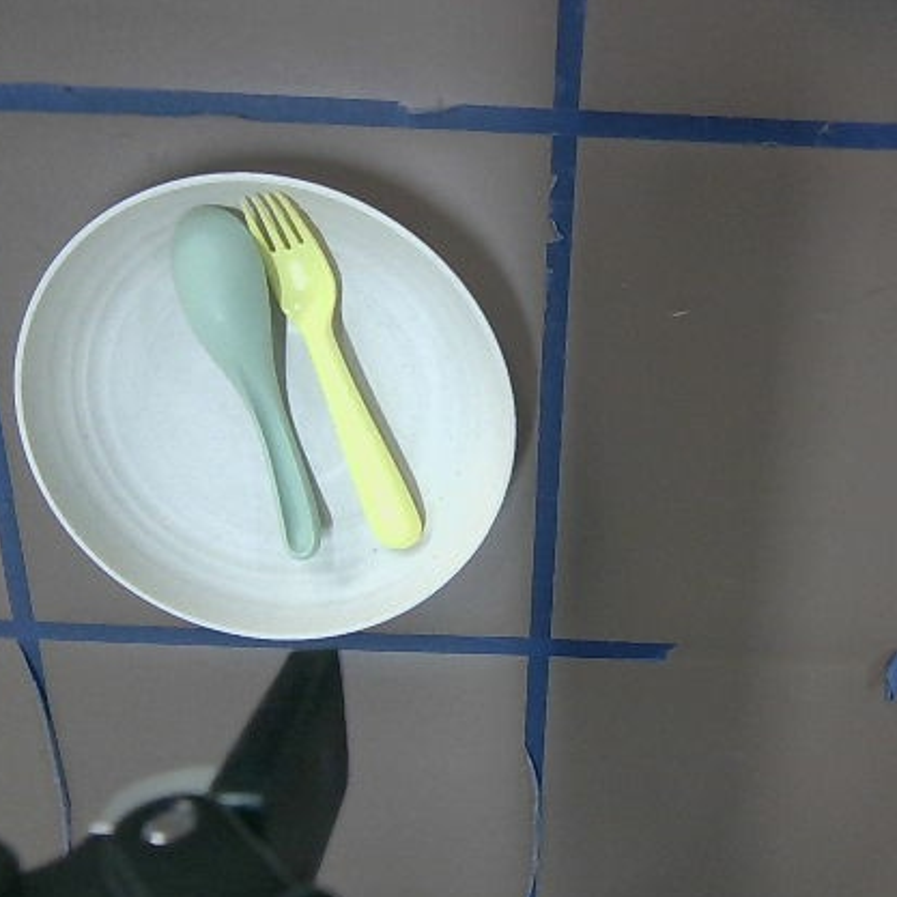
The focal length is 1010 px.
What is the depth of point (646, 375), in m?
0.426
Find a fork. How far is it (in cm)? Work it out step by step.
Position in the image: (302, 276)
Endpoints: (270, 192), (407, 547)
Span in the image = sqrt((407 - 270)**2 + (547 - 192)**2) = 381 px
Physical span ~ 15.8 cm
Distance = focal length * physical span / span in the image = 1010 * 15.8 / 381 = 41.9 cm
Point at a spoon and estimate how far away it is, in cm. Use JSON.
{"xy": [216, 261], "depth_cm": 38.4}
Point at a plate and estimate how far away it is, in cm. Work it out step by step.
Position in the image: (138, 437)
Endpoints: (18, 406), (513, 406)
Span in the image = 513 - 18 = 495 px
Physical span ~ 19.6 cm
Distance = focal length * physical span / span in the image = 1010 * 19.6 / 495 = 40.0 cm
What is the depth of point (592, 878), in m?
0.526
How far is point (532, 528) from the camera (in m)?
0.453
